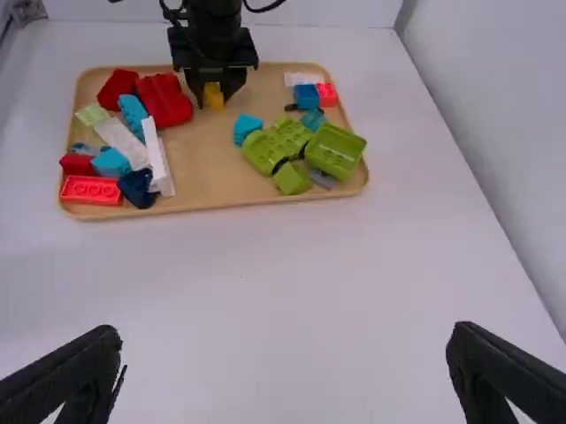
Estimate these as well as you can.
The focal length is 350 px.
Q: Tell me if the tan tray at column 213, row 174 is further right than the fingers. Write 1 for yes and 0 for no.
A: 0
Q: Would you say the block at column 97, row 190 is left or right of the gripper?
A: Aligning the TCP with the block at column 97, row 190 requires a shift to the left.
